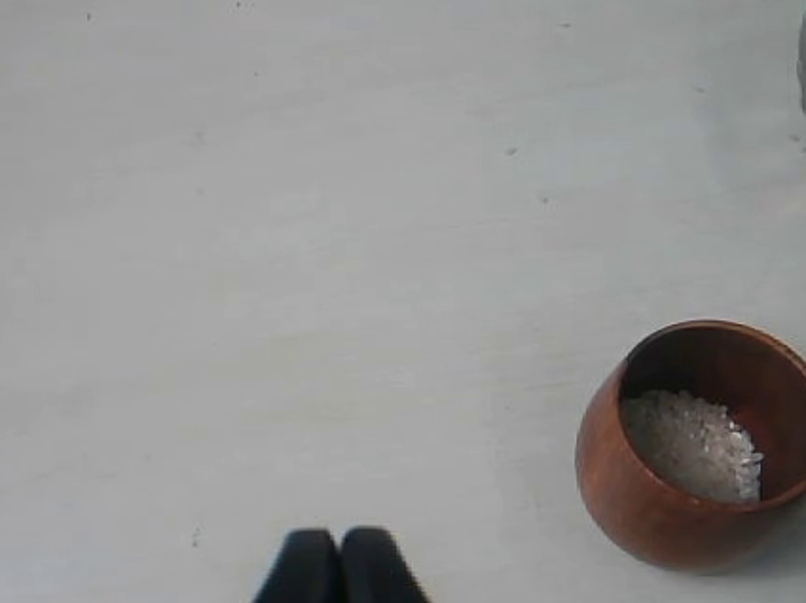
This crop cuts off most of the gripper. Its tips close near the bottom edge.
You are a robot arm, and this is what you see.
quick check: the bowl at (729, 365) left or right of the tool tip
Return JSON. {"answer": "right"}
